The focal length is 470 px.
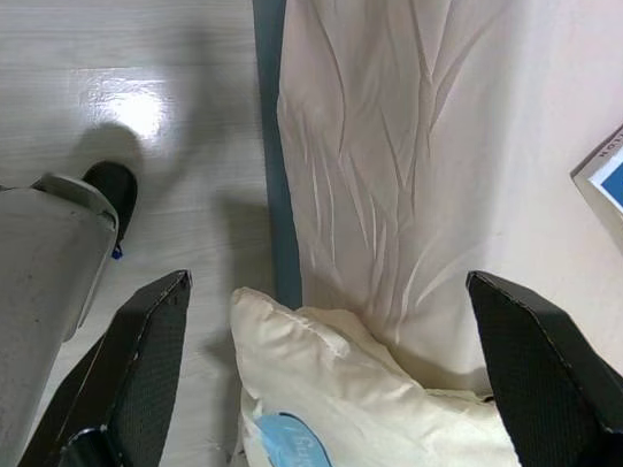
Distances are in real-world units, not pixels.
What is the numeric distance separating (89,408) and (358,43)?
0.936 feet

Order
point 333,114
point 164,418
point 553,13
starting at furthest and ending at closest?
point 333,114 > point 553,13 > point 164,418

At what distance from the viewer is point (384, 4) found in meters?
0.27

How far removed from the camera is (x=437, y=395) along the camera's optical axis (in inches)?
10.88

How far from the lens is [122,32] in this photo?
0.55 m

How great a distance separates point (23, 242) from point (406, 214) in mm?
205

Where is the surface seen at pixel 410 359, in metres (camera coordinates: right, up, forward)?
(0.065, -0.082, 0.309)

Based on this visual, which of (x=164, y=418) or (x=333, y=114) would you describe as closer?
(x=164, y=418)

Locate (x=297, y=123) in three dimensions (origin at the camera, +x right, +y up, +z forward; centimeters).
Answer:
(-1.3, 9.9, 41.6)

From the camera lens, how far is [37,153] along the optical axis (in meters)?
0.56

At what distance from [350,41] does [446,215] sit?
5.49 inches

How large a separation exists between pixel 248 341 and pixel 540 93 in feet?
0.80

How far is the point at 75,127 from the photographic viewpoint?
0.56 m

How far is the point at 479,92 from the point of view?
224 millimetres

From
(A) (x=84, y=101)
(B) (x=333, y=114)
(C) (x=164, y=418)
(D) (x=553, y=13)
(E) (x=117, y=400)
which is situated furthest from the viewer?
(A) (x=84, y=101)

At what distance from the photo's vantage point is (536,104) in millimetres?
211

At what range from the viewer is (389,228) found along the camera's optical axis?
1.005 feet

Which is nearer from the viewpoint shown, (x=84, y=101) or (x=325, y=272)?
(x=325, y=272)

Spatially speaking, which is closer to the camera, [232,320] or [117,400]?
[117,400]

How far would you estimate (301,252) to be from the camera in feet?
1.46

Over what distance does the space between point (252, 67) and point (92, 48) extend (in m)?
0.20

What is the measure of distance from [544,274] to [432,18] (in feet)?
0.46

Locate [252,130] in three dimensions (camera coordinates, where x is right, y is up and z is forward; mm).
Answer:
(-81, 143, 634)
